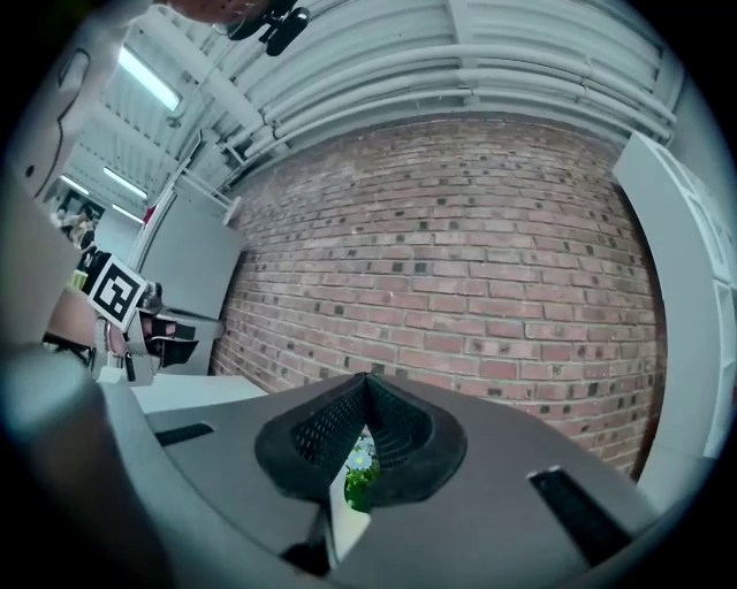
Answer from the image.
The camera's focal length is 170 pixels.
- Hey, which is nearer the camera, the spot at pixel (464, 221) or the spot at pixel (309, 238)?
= spot at pixel (464, 221)
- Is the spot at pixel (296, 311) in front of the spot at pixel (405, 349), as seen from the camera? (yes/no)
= no
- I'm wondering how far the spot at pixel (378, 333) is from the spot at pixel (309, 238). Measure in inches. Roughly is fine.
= 22
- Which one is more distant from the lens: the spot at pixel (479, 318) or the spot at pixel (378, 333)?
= spot at pixel (378, 333)
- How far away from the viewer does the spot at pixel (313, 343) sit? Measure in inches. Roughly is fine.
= 25
